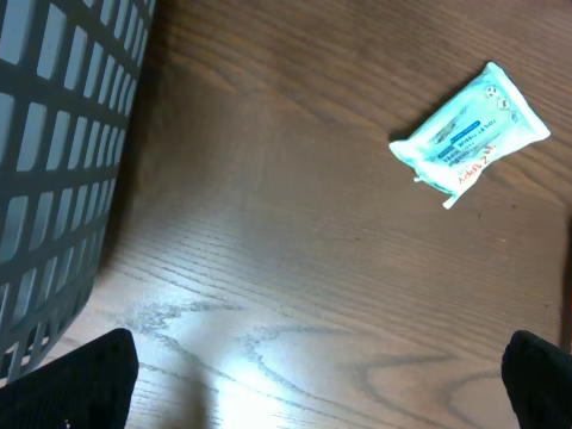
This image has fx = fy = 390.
which farther the spot at column 54, row 410 vs the spot at column 278, row 173	The spot at column 278, row 173.
Distance (the spot at column 54, row 410, the spot at column 421, row 85)	35.5 centimeters.
depth of the spot at column 421, row 85	34.7 centimeters.
the spot at column 242, row 218 camera depth	34.9 centimeters.
3D distance between the spot at column 147, row 101 and the spot at column 278, row 173	12.4 centimeters.
lens-to-spot at column 147, row 101 distance	33.1 centimeters.
the spot at column 464, row 145 camera range	32.3 centimeters.
the spot at column 564, row 149 depth from viewpoint	36.6 centimeters.
